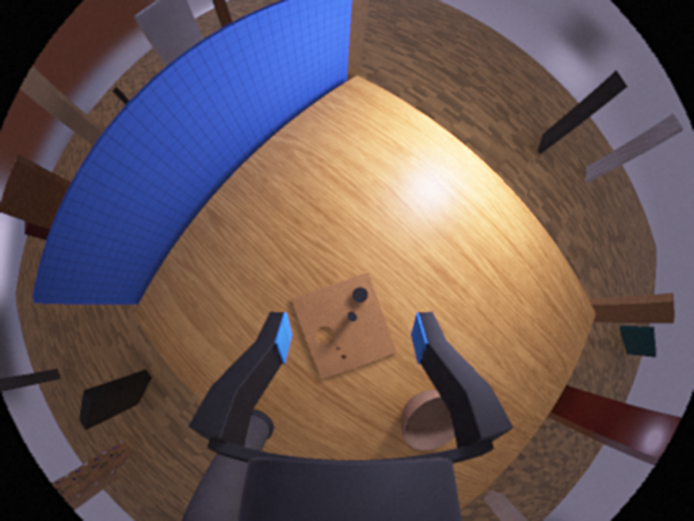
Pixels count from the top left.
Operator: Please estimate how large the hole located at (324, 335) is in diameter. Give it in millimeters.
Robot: Approximately 40 mm.
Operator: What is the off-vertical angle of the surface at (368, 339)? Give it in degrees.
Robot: Approximately 90°.
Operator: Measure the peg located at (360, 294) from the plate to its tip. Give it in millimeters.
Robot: Approximately 11 mm.
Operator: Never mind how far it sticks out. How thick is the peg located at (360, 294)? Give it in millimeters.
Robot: Approximately 33 mm.
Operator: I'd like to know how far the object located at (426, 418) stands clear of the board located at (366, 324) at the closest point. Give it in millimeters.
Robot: Approximately 118 mm.
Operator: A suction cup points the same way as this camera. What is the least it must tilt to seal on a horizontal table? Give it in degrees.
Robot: Approximately 8°.
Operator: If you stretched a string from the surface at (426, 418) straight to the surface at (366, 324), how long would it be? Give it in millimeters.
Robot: Approximately 297 mm.
